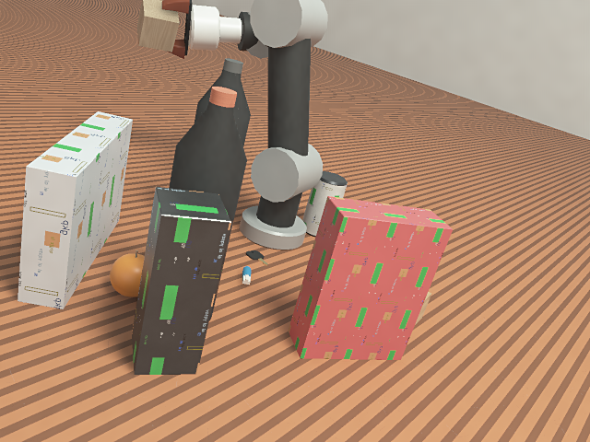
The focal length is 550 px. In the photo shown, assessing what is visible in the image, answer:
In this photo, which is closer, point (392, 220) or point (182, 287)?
point (182, 287)

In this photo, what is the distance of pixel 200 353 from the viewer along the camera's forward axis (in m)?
0.641

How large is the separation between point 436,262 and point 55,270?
0.483m

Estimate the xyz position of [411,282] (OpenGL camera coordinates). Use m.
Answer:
(0.154, -0.081, -0.727)

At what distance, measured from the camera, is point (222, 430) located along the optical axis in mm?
586

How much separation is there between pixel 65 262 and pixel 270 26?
496mm

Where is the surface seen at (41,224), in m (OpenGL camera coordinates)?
(-0.301, -0.004, -0.654)

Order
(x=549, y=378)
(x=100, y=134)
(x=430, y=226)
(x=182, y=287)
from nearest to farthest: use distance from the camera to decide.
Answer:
(x=182, y=287), (x=430, y=226), (x=100, y=134), (x=549, y=378)

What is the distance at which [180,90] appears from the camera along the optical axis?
2.002 metres

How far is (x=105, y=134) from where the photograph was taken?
788mm

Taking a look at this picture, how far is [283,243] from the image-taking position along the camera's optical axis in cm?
100.5

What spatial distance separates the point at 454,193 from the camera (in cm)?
165.8

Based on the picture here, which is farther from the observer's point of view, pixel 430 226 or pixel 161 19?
pixel 161 19

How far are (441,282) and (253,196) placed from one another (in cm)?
44.3

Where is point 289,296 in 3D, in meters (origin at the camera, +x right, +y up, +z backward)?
(-0.009, -0.119, -0.873)

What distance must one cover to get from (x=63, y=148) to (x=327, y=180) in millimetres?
508

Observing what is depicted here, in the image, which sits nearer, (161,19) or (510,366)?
(510,366)

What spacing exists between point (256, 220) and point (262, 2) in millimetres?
377

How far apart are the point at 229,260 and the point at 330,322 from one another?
273 millimetres

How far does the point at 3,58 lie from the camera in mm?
1789

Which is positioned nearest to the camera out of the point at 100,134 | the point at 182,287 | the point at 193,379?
the point at 182,287

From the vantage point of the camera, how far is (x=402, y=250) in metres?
0.698

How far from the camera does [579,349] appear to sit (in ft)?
3.123
